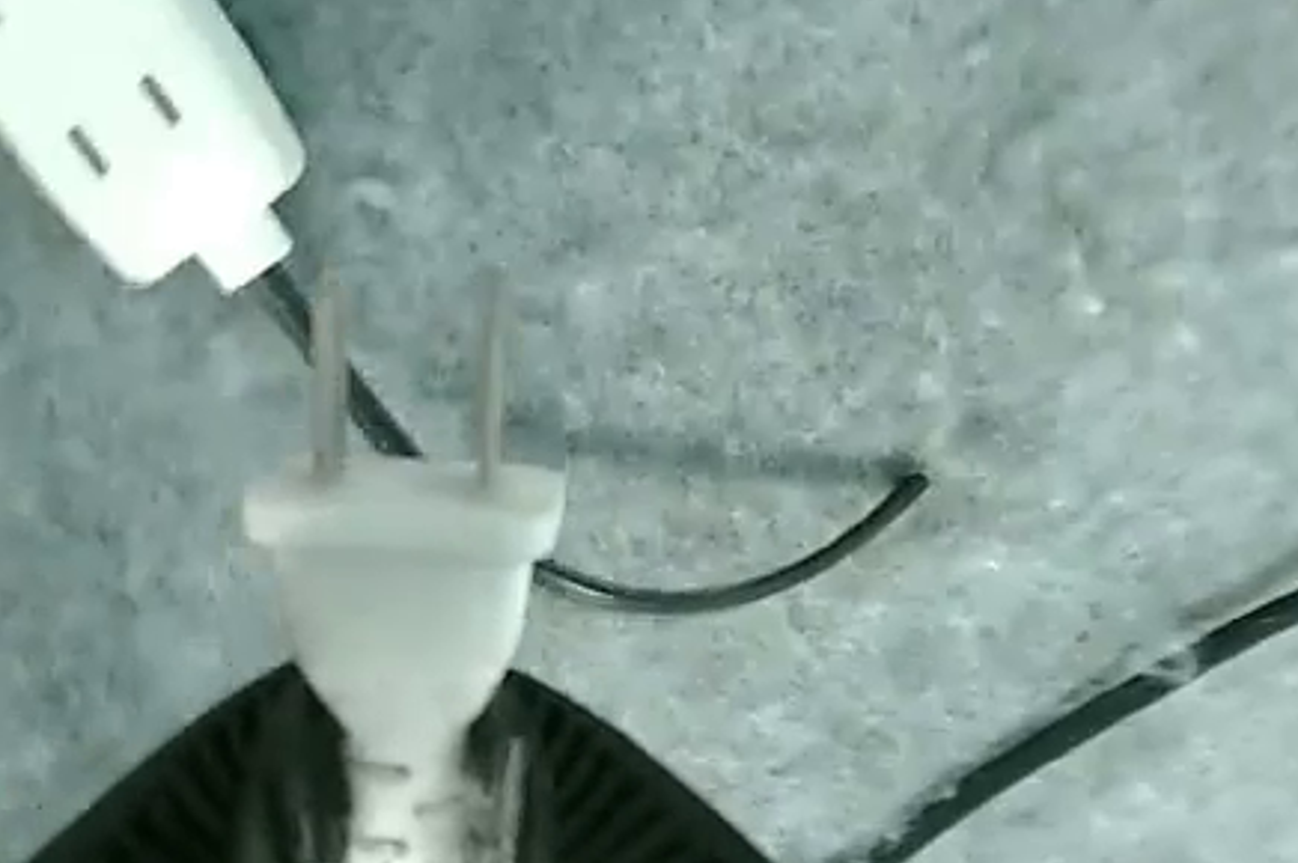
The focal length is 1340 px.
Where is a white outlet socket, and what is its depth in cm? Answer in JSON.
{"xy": [105, 63], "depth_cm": 16.8}
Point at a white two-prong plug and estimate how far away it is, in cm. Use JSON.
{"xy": [403, 593], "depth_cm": 11.3}
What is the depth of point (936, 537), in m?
0.22
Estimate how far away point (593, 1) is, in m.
0.19
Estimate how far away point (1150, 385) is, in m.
0.21
